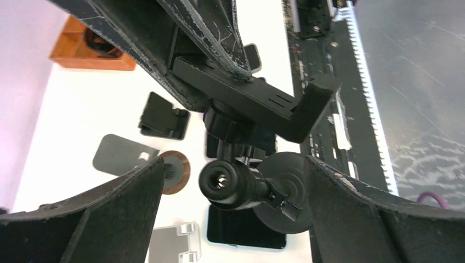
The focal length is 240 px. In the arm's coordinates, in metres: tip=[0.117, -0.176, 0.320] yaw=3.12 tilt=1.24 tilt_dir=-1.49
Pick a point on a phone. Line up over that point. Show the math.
Phone: pixel (236, 228)
Spot straight below the gripper: (283, 197)
Gap right in the picture ≈ -0.086 m
Gap up in the picture ≈ -0.053 m
Picture right, in the arm's axes = (cos(yaw), sin(yaw)) = (cos(3.12), sin(3.12)) = (-1.000, 0.022)
Picture up, in the arm's axes = (-sin(yaw), cos(yaw)) = (-0.022, -1.000)
Move = gap right · picture right + gap up · picture up = -0.086 · (-1.000, 0.022) + (-0.053) · (-0.022, -1.000) = (0.087, 0.051) m
Target = tip + move = (0.117, -0.176) + (0.087, 0.051) = (0.204, -0.125) m
Distance to move = √(0.087² + 0.051²) = 0.101 m
Lined up to begin with (within 0.02 m)? 0.101 ≥ 0.02, so no
